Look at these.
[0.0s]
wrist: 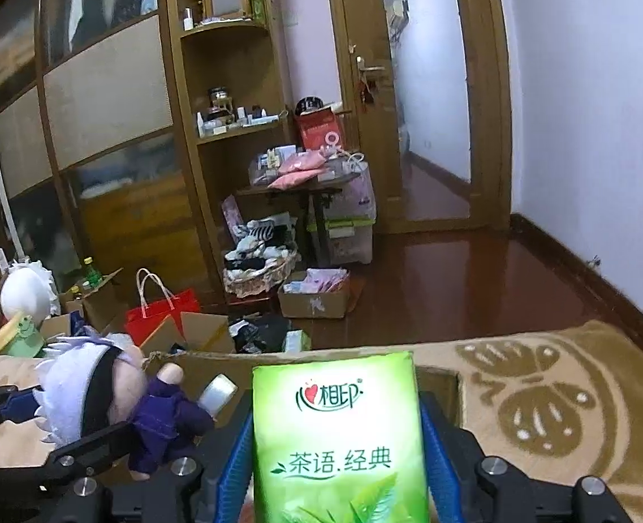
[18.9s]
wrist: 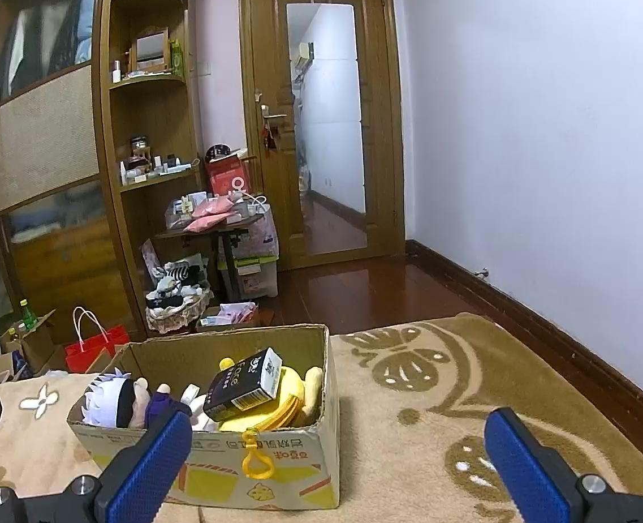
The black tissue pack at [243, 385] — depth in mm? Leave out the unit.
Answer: 245
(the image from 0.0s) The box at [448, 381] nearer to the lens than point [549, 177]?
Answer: Yes.
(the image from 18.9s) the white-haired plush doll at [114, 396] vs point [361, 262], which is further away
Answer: point [361, 262]
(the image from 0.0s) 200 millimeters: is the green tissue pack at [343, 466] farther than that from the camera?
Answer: No.
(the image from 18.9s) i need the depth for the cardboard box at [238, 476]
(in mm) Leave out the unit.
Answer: 233
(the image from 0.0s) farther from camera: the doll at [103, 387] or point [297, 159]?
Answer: point [297, 159]
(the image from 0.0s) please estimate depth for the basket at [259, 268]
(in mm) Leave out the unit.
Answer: 1252
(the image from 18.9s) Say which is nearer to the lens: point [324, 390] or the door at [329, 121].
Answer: point [324, 390]
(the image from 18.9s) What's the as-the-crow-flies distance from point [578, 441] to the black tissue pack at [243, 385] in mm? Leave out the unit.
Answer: 358
